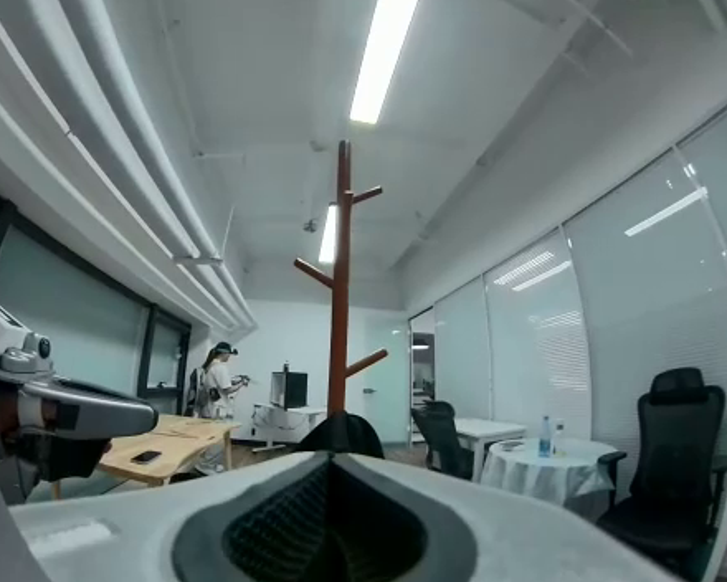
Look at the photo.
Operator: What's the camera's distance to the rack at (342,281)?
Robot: 19.9 in
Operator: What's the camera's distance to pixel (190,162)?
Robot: 80.3 in
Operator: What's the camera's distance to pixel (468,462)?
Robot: 68.7 in
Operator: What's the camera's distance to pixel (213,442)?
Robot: 44.5 in
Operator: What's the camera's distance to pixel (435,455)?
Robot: 74.4 in
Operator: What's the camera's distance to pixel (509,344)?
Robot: 95.1 in
